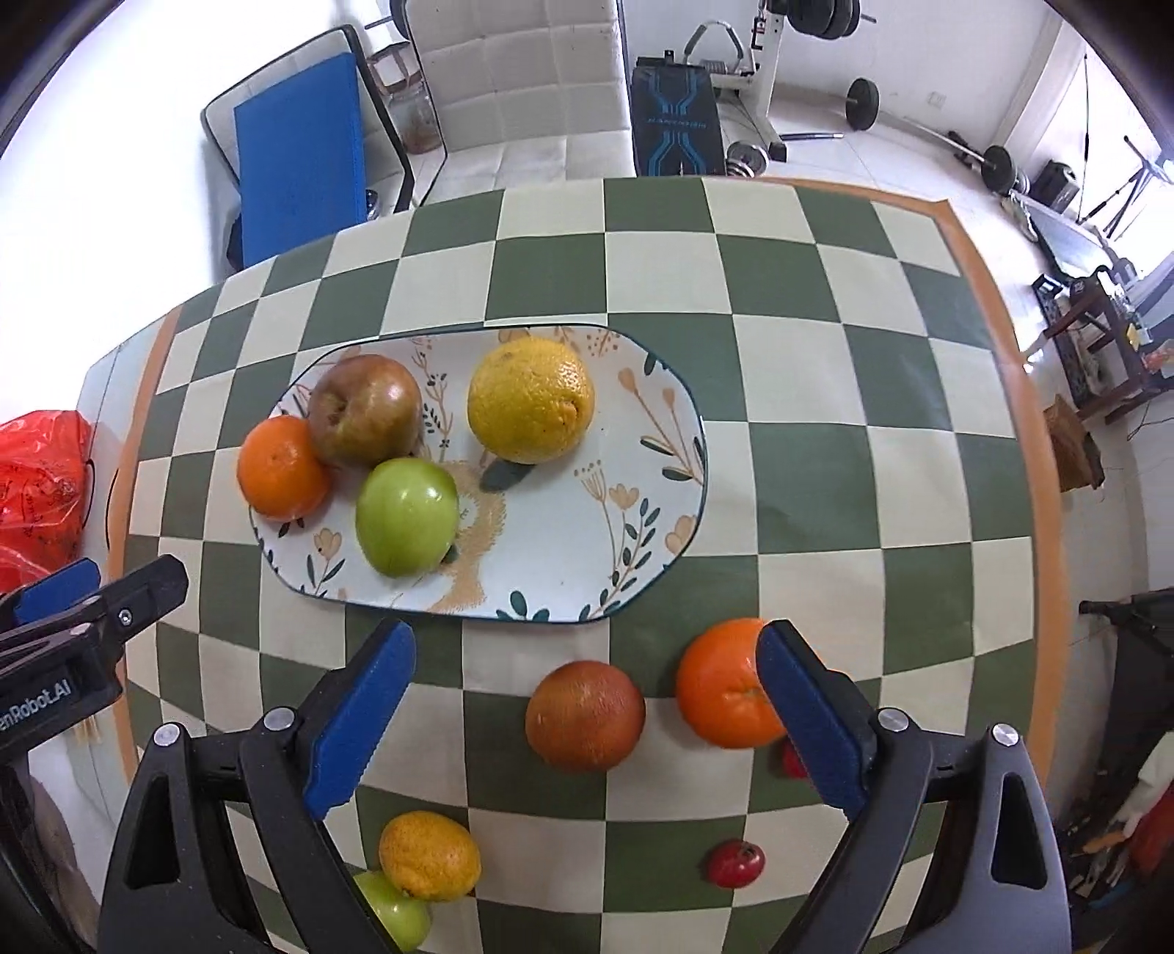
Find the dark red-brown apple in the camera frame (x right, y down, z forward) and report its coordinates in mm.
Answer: (-107, -38, 201)
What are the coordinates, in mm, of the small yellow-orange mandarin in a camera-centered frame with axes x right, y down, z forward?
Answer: (-78, 183, 167)
